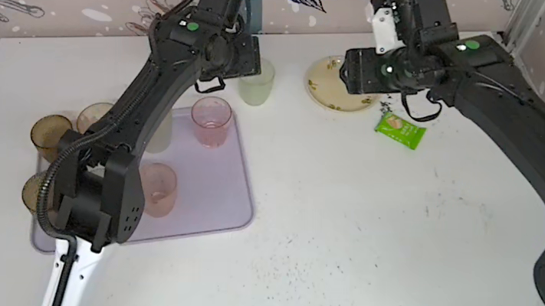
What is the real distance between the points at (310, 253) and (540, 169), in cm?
46.6
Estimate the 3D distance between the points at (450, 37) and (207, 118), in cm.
50.6
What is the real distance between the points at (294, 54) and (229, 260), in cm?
50.2
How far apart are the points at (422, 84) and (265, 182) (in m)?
0.424
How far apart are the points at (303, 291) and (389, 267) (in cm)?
14.6
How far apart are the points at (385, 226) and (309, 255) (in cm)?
14.5
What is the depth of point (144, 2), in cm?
120.5
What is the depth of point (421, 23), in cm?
67.3
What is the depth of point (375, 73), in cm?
78.5
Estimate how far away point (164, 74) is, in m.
0.690
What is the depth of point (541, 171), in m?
0.524
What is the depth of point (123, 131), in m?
0.632
